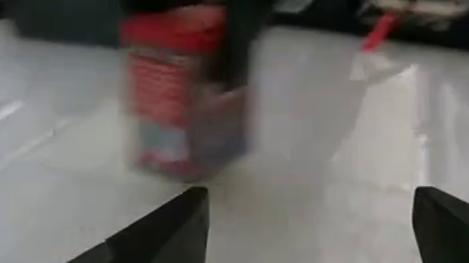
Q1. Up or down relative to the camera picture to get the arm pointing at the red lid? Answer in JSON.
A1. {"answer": "up"}

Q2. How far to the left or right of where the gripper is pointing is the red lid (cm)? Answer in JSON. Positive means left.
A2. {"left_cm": 5.1}

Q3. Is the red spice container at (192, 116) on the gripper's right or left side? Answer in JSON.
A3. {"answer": "left"}

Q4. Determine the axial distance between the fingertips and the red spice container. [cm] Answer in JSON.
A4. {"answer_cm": 10.6}

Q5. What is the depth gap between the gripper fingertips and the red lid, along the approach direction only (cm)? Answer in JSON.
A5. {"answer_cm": 10.5}

